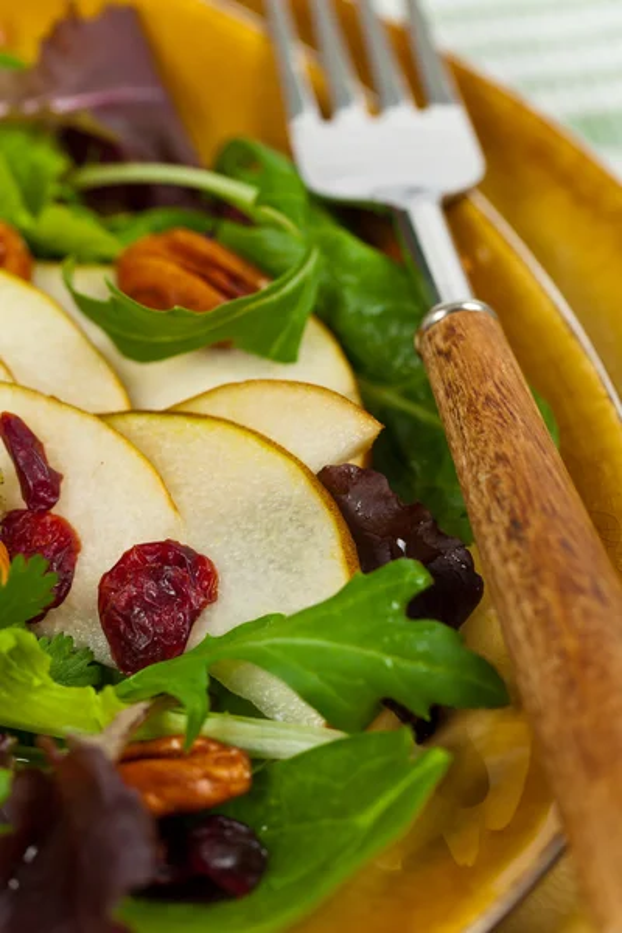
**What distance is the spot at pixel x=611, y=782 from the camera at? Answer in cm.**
roughly 16.1 centimetres

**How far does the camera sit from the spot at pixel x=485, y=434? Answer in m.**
roughly 0.198 metres

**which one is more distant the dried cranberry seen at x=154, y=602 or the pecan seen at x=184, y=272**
the pecan

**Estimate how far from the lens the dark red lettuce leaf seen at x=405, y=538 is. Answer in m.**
roughly 0.207 metres

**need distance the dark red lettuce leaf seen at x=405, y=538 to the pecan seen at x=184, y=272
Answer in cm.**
roughly 6.1 centimetres

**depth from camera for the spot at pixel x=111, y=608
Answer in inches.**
roughly 7.9 inches

